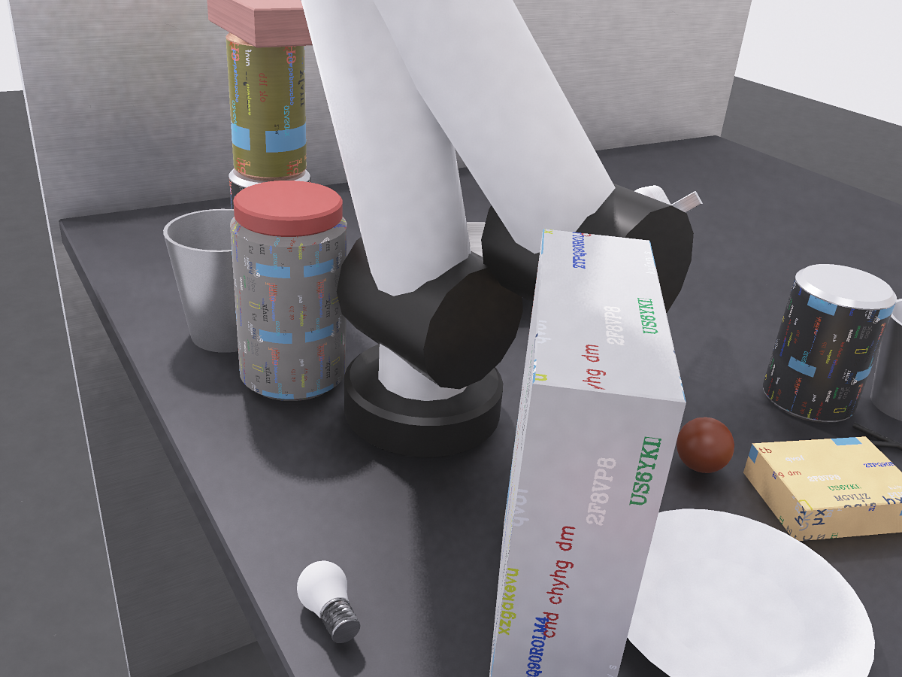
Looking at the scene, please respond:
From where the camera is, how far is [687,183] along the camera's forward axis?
1.182 meters

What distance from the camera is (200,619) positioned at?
1306mm

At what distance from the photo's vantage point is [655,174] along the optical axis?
120.4 centimetres

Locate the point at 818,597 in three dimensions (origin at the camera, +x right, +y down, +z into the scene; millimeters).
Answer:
(216, 153, 494)

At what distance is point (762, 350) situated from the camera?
77.2 cm

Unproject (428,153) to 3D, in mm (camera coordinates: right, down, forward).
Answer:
(-13, -109, 494)

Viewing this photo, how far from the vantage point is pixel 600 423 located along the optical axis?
0.317 meters

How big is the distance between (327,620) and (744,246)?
2.401ft

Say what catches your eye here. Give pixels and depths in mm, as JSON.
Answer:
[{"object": "can", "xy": [827, 341], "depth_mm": 637}, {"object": "jar", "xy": [289, 288], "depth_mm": 594}]

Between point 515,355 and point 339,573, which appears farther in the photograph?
point 515,355

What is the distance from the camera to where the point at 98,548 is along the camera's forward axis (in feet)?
5.086

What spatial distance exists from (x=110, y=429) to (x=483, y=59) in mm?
822

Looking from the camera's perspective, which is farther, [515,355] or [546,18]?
[546,18]

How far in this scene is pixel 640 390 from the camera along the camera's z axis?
312 mm

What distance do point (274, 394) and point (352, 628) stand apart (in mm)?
239

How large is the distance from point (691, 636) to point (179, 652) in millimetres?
1066

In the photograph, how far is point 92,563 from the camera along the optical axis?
4.983ft

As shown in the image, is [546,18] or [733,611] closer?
[733,611]
